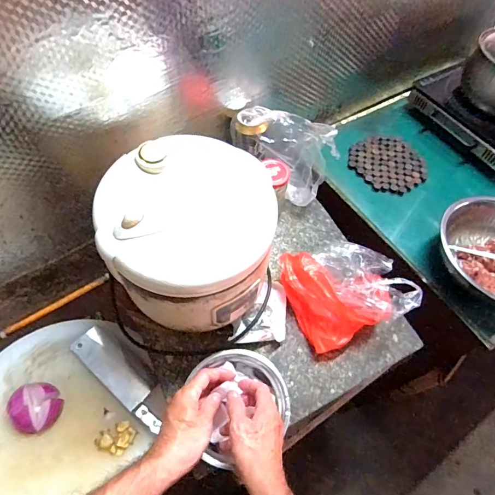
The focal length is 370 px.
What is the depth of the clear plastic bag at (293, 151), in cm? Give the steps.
Opposite edges: (235, 114), (316, 196)
Physical size ≈ 22.9 cm
Apparent size = √((316 - 235)² + (196 - 114)²) = 115 px
Depth = focal length × physical size / apparent size = 370 × 22.9 / 115 = 73.7 cm
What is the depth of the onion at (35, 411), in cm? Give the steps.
Opposite edges: (6, 408), (62, 408)
Physical size ≈ 9.4 cm
Apparent size = 62 - 6 = 56 px
Depth = focal length × physical size / apparent size = 370 × 9.4 / 56 = 62.1 cm
